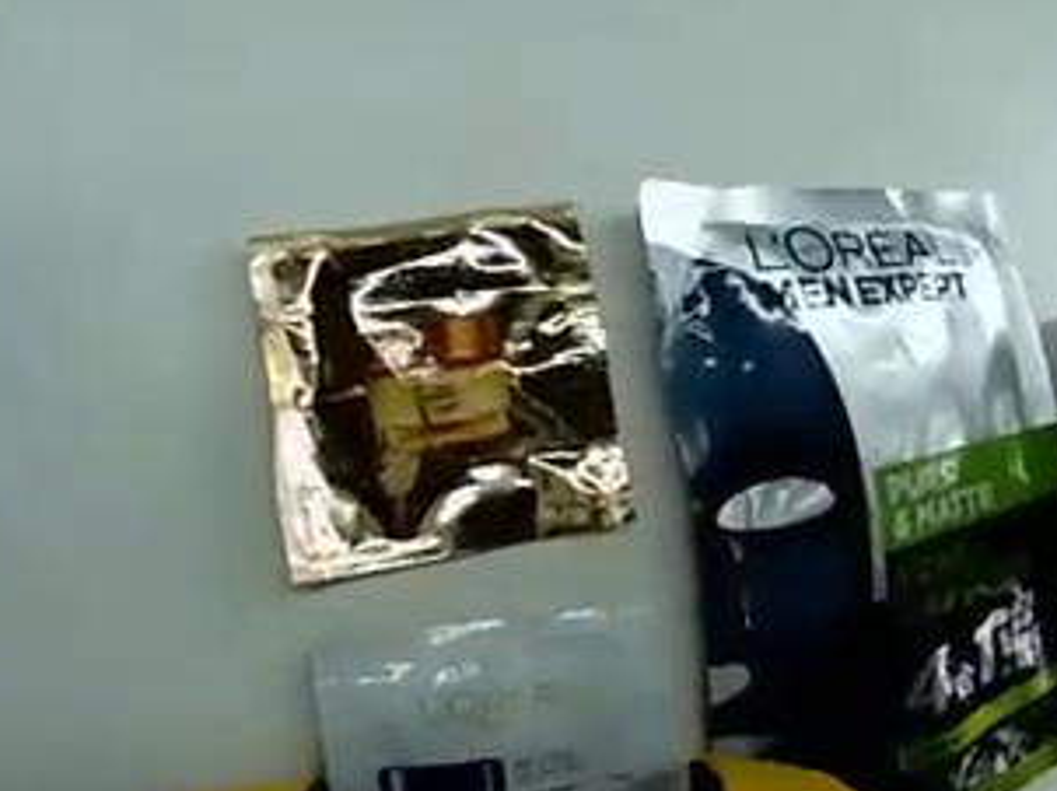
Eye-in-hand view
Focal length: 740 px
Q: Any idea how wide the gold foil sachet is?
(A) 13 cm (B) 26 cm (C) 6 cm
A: (C) 6 cm
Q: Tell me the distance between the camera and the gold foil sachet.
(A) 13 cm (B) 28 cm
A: (A) 13 cm
